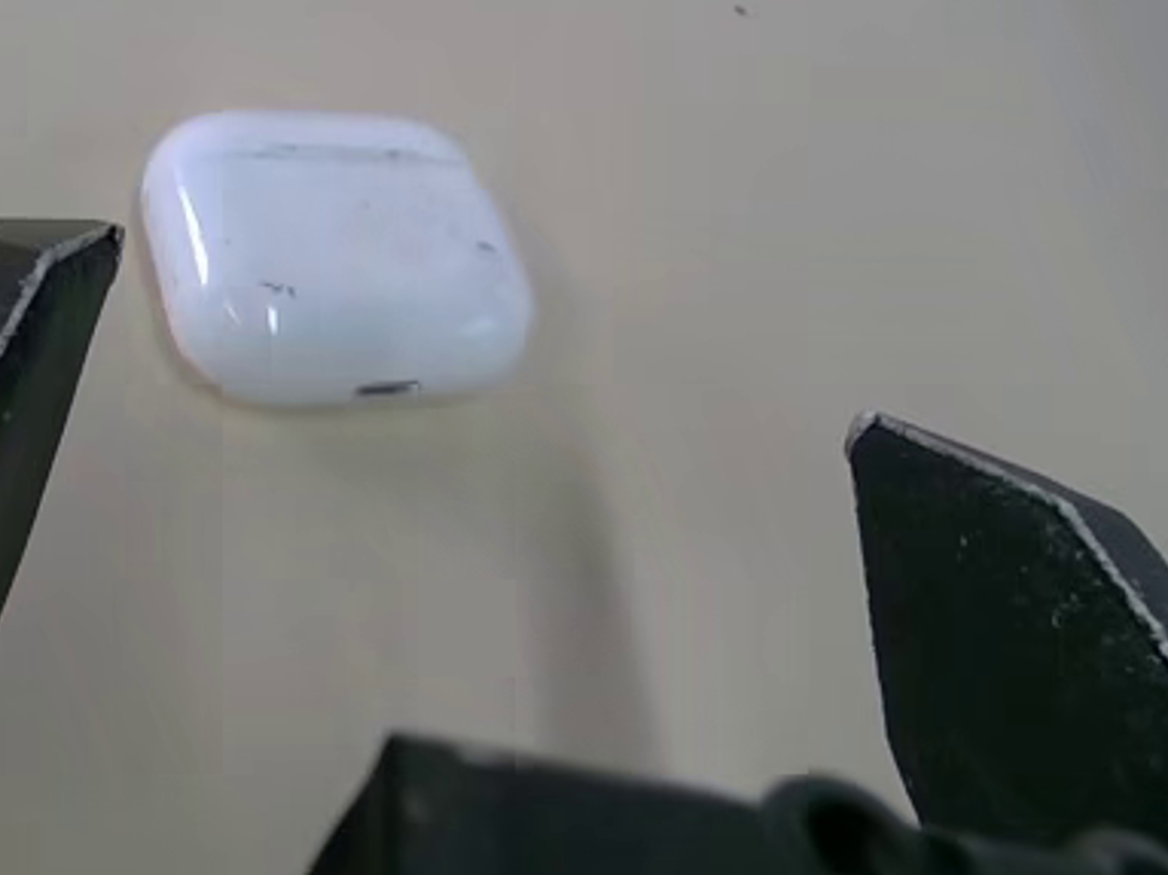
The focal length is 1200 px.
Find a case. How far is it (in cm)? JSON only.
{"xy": [336, 260], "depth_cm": 15.2}
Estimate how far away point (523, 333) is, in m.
0.156
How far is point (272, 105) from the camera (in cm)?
17.9
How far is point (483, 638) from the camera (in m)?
0.136
